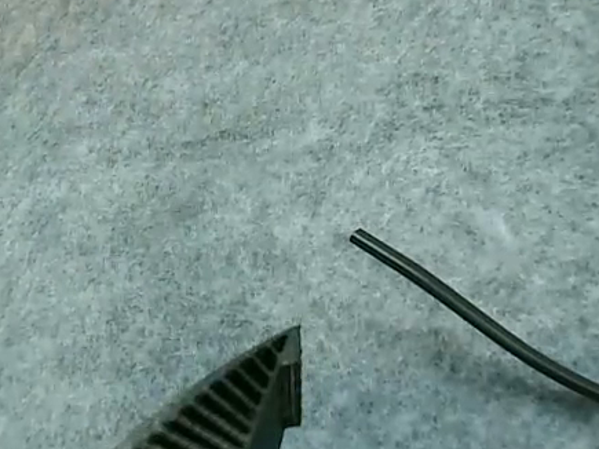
Point (346,94) lies at roughly 0.196 m from the camera.
Point (280,409) lies at roughly 0.114 m from the camera.
Point (526,343) lies at roughly 0.145 m from the camera.
Point (146,285) lies at roughly 0.198 m from the camera.
Point (358,153) lies at roughly 0.185 m from the camera.
Point (117,248) lies at roughly 0.209 m from the camera.
Point (120,247) is at a depth of 0.209 m.
